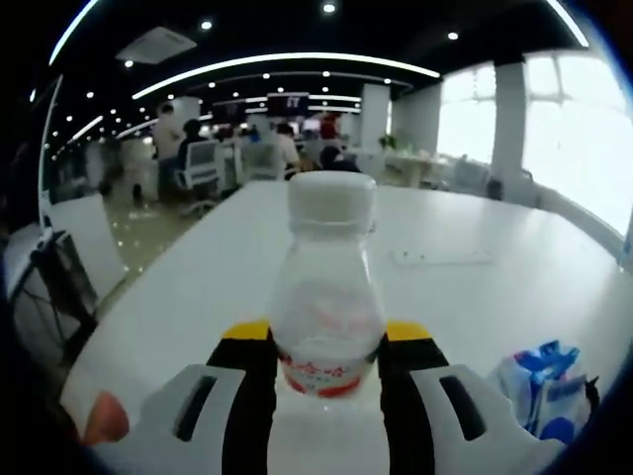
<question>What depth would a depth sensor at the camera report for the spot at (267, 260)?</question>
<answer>about 0.3 metres</answer>
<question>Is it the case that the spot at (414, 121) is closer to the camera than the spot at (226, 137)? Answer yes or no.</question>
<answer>no</answer>
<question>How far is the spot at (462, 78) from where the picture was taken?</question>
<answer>about 2.5 metres</answer>
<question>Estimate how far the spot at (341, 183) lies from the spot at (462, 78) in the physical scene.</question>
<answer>about 4.6 metres</answer>
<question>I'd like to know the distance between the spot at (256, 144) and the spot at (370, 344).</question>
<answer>about 2.5 metres</answer>
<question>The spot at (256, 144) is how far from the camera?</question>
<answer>about 2.2 metres</answer>
